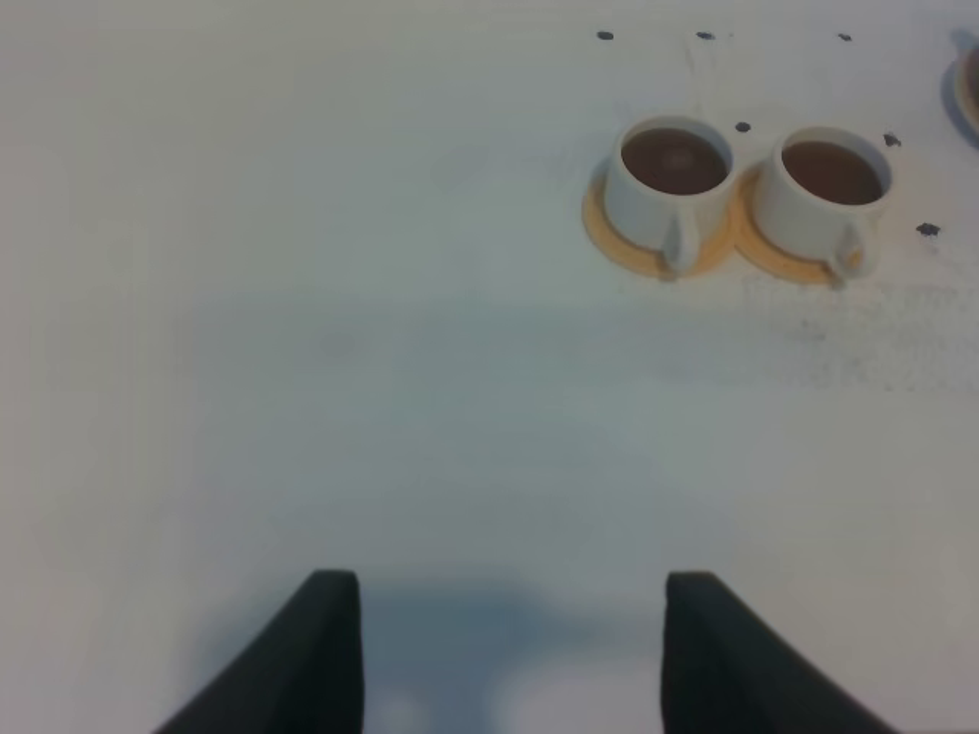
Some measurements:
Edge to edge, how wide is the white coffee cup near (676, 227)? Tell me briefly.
It's about 0.056 m across.

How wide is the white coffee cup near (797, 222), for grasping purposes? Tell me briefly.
Close to 0.052 m.

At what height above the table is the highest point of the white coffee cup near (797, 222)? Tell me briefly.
Its top is 0.040 m up.

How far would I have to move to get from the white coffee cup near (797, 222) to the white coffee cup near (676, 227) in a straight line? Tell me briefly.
0.055 m or so.

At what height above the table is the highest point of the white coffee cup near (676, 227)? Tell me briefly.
Its top is 0.039 m up.

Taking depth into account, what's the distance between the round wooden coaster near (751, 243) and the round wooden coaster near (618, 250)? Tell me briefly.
They're about 0.063 m apart.

